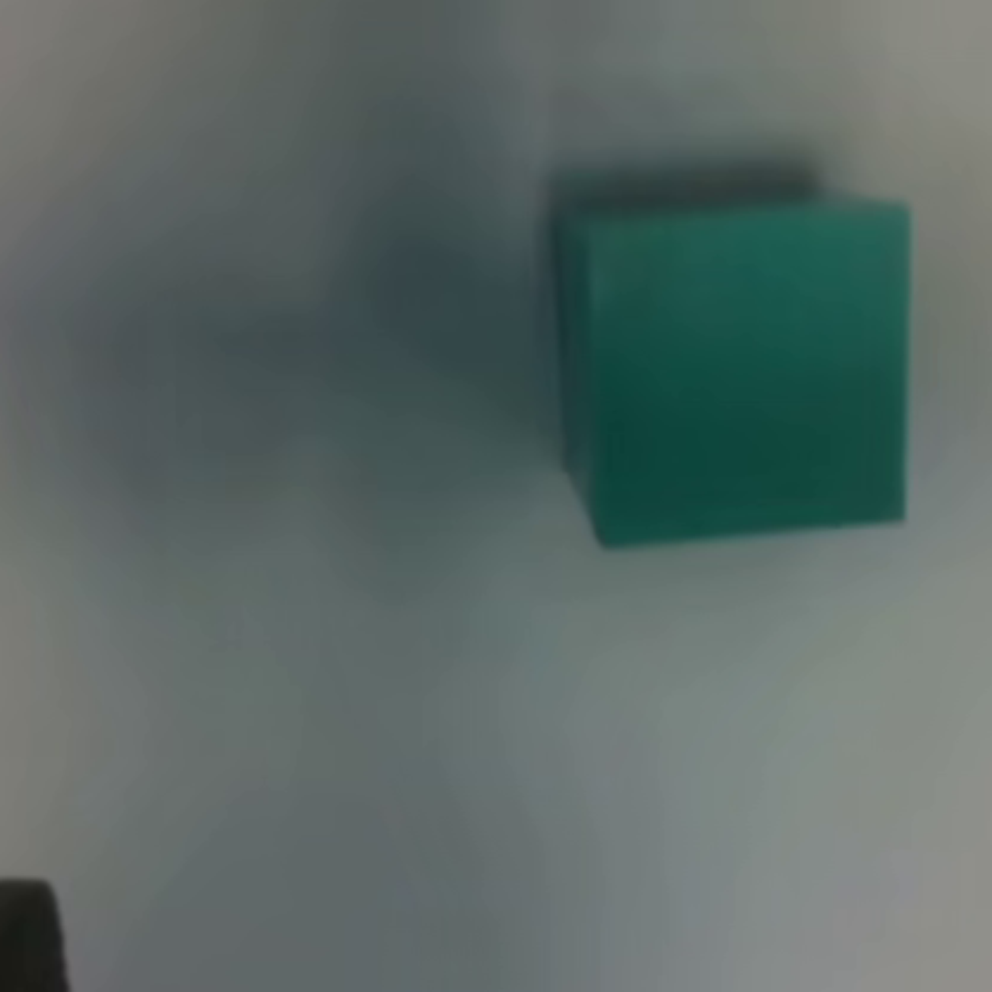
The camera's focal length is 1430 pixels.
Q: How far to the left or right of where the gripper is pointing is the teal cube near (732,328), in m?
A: right by 0.02
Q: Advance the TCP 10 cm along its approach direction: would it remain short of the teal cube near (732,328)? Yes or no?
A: No
